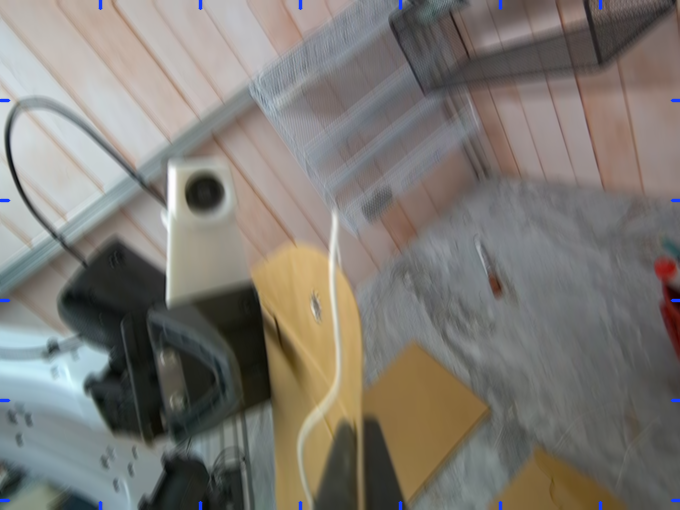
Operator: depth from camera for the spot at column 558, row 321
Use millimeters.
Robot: Approx. 462 millimeters
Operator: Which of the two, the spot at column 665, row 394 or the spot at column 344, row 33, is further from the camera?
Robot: The spot at column 344, row 33
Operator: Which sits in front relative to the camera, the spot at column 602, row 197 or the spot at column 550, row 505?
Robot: The spot at column 550, row 505
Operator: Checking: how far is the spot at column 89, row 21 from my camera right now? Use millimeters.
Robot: Approx. 583 millimeters
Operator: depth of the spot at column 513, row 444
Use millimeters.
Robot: Approx. 398 millimeters
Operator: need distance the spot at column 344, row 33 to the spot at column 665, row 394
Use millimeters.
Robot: Approx. 624 millimeters
